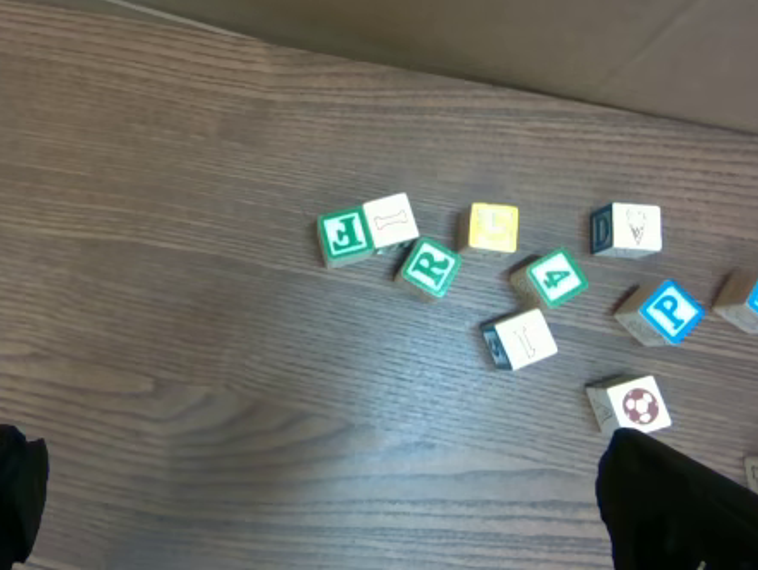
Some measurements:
How far should the jaws open to grab the yellow cube at [489, 220]?
A) 152 mm
B) 73 mm
C) 35 mm

C) 35 mm

Camera distance of the yellow cube at [489, 220]?
A) 356 mm
B) 597 mm

A) 356 mm

